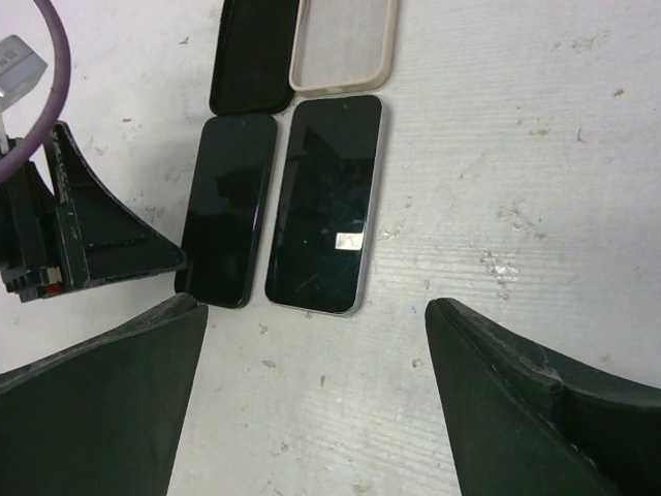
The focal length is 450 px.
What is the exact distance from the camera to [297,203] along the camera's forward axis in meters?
0.312

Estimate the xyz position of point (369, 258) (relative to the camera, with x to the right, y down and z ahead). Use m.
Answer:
(0.025, 0.007, 0.288)

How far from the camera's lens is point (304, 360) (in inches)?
11.65

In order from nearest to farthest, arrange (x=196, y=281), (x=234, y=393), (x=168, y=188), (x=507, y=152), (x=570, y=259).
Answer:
(x=570, y=259)
(x=507, y=152)
(x=234, y=393)
(x=196, y=281)
(x=168, y=188)

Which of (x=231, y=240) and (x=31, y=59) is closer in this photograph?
(x=31, y=59)

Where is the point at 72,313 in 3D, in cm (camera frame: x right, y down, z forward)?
(-23.9, 6.1, 40.9)

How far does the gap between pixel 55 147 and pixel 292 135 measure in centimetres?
15.0

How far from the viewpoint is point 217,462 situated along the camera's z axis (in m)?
0.312

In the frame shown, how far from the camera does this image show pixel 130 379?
0.093m

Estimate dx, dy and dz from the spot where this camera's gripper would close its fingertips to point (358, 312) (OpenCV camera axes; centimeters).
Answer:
(2.4, 2.3, 13.5)

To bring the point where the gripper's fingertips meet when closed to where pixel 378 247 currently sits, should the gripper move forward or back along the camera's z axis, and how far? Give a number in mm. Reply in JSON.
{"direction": "forward", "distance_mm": 137}

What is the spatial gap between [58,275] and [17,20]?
491 millimetres

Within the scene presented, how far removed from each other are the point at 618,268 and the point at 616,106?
0.286 ft

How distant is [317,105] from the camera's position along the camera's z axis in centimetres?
31.6

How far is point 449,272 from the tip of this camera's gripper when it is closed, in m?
0.138

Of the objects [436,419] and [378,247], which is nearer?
[436,419]

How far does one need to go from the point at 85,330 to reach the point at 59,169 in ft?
0.646

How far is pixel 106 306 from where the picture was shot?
0.389 m

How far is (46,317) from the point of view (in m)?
0.425

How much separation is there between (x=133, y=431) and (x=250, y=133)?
27.8 centimetres

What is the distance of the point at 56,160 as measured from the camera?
9.96 inches

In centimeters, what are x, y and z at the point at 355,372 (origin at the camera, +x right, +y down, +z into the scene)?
(1.6, 7.7, 27.9)

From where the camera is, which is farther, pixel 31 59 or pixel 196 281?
pixel 196 281

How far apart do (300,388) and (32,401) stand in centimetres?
24.2

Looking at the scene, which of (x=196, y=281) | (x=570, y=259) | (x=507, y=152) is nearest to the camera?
(x=570, y=259)

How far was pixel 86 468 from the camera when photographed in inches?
2.98

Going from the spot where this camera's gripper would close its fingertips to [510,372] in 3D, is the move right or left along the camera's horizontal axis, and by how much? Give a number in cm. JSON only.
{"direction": "right", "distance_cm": 4.1}
